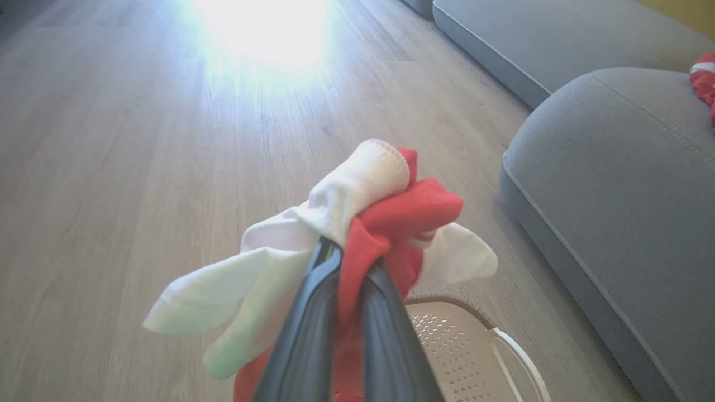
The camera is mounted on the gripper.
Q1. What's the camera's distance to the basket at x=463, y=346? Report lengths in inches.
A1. The basket at x=463, y=346 sits about 14.2 in away.

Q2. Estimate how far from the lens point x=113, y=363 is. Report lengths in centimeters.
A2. I'd estimate 37.2 cm.

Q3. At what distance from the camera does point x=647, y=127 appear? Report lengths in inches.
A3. I'd say 14.0 in.

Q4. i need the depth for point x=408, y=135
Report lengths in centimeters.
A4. About 80.7 cm from the camera.

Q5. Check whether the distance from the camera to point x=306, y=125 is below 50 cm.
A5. No

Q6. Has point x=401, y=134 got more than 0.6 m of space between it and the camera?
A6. Yes

